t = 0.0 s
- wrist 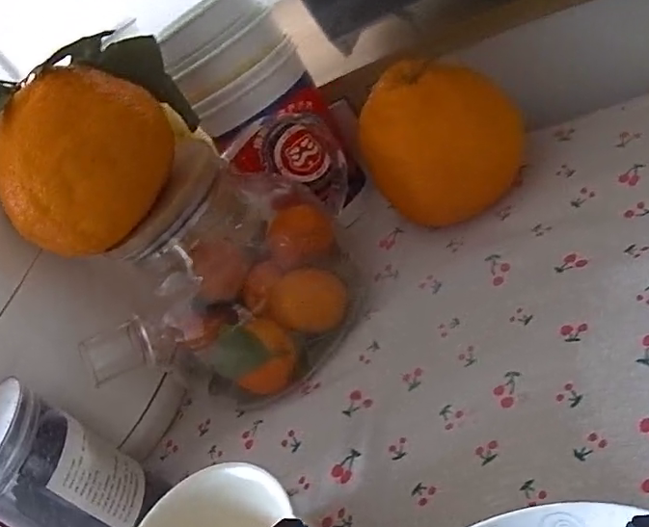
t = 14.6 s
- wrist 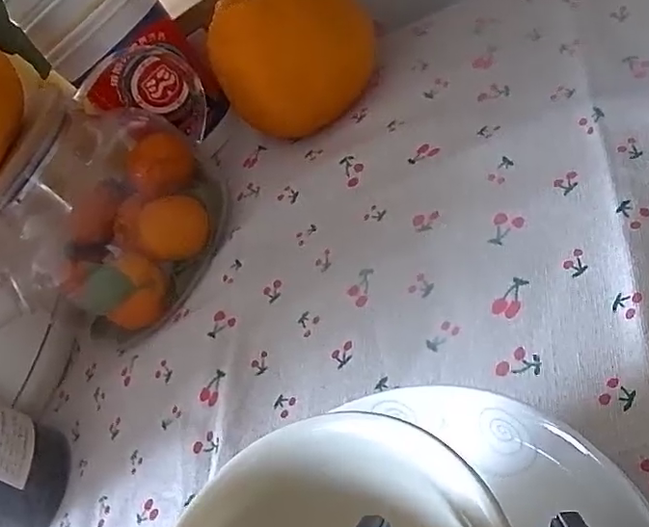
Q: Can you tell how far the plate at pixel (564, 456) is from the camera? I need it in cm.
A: 15
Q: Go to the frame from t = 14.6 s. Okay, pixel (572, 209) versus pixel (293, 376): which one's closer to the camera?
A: pixel (572, 209)
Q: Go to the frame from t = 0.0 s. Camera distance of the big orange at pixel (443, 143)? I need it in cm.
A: 38
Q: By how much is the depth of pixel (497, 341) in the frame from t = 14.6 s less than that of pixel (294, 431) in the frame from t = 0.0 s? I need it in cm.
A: 12
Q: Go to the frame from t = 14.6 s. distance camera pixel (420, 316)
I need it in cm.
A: 29
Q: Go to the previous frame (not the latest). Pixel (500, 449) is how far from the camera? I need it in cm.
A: 30
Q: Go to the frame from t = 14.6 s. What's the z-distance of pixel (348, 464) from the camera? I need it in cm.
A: 16
